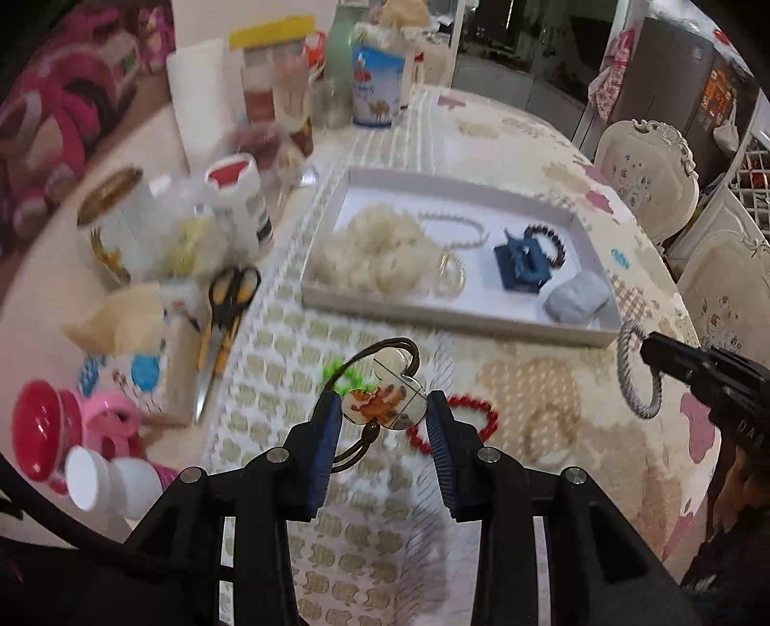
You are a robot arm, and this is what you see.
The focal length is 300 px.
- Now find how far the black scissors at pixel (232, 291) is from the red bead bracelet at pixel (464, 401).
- 24.2cm
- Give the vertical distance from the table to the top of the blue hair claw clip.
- 3.3cm
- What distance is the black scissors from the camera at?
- 27.0cm
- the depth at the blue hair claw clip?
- 30.2cm
